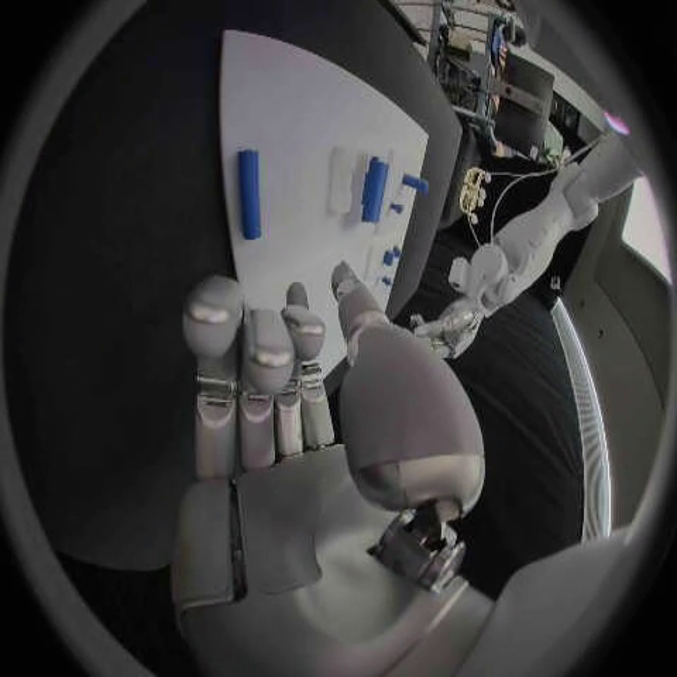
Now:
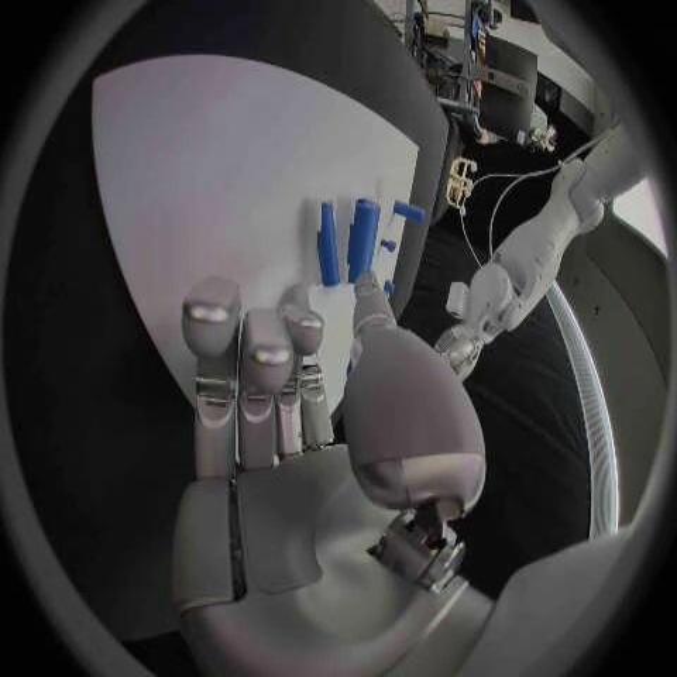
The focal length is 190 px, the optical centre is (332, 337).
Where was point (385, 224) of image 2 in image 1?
[395, 191]
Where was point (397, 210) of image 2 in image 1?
[406, 182]
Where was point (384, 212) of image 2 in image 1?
[394, 178]
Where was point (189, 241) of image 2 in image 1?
[273, 134]
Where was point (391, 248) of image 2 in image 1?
[400, 211]
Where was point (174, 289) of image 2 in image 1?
[257, 157]
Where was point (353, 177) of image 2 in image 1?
[372, 140]
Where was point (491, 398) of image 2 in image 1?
[490, 401]
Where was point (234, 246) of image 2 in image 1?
[296, 151]
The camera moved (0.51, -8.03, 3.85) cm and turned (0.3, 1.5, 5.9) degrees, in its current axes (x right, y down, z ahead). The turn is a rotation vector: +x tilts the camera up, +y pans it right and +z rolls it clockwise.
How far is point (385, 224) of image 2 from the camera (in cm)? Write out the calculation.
In image 1: (395, 191)
Lens distortion: too large to triangulate
Depth ≈ 23.0 cm
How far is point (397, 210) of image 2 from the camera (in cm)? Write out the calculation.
In image 1: (406, 182)
Lens distortion: too large to triangulate
Depth ≈ 22.0 cm
